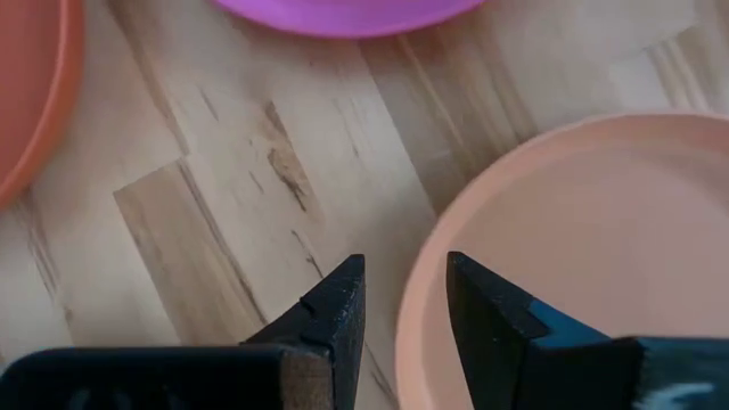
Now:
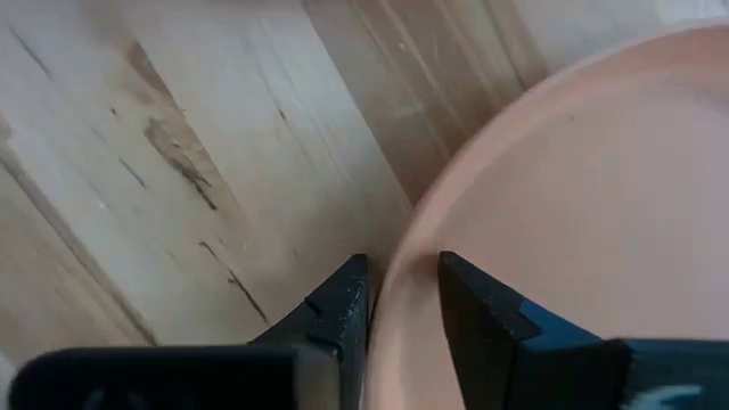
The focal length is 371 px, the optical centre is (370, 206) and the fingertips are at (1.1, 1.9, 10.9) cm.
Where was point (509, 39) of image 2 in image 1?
[511, 109]
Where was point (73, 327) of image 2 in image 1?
[202, 281]
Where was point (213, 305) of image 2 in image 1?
[294, 276]
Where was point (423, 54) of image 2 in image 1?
[451, 117]
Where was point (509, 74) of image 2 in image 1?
[510, 133]
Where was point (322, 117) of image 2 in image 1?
[382, 156]
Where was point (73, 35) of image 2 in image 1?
[234, 94]
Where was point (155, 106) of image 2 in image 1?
[276, 141]
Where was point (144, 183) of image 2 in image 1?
[262, 190]
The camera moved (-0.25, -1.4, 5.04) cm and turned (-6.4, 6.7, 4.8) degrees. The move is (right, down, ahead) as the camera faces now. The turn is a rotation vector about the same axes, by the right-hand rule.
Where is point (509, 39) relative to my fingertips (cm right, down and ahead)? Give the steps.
Same point in image 1: (511, 109)
Lens distortion: small
Corrected for the turn = (511, 109) rotated by (6.4, -6.7, -4.8) degrees = (457, 58)
Parallax in x = 457 - 509 = -52 px
Pixels from centre = 457 - 370 = 87 px
Depth = (focal length * move right - pixels from centre * move ahead) / parallax = (371 * (-0.25) - 87 * 5.04) / (-52) = (-92.75 - 438.48) / (-52) = -531.23 / (-52) = 10.2 cm
Right of the camera = (x - centre x) * depth / focal length = (509 - 370) * 10.2 / 371 = 3.8 cm
Down from the camera = (y - centre y) * depth / focal length = (39 - 206) * 10.2 / 371 = -4.6 cm
From the fingertips = (right, down, depth) - fingertips = (3.8, -4.6, 10.2) - (1.1, 1.9, 10.9) = (2.7, -6.5, -0.7) cm
Between the fingers? no
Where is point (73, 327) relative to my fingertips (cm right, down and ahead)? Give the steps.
Same point in image 1: (202, 281)
Lens distortion: small
Corrected for the turn = (202, 281) rotated by (6.4, -6.7, -4.8) degrees = (156, 258)
Parallax in x = 156 - 73 = 83 px
Pixels from centre = 156 - 370 = -214 px
Depth = (focal length * move right - pixels from centre * move ahead) / parallax = (371 * (-0.25) - (-214) * 5.04) / 83 = (-92.75 - (-1078.56)) / 83 = 985.81 / 83 = 11.9 cm
Right of the camera: about -9.7 cm
Down from the camera: about 3.9 cm
From the fingertips = (right, down, depth) - fingertips = (-9.7, 3.9, 11.9) - (1.1, 1.9, 10.9) = (-10.8, 2.0, 1.0) cm
Between the fingers? no
